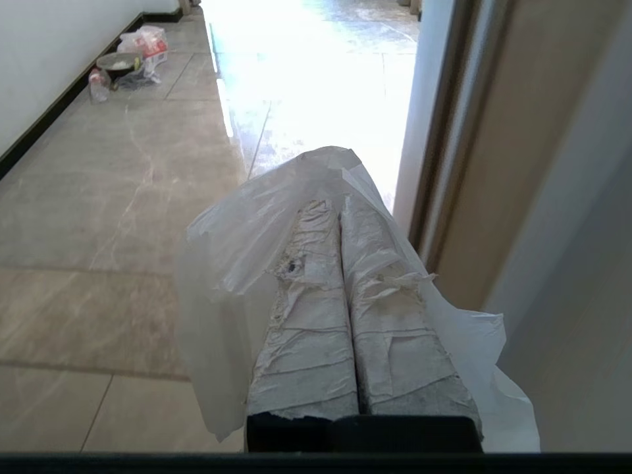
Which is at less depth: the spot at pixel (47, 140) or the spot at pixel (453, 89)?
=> spot at pixel (453, 89)
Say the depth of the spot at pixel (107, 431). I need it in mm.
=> 752
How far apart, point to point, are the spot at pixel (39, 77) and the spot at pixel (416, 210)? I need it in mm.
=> 1493
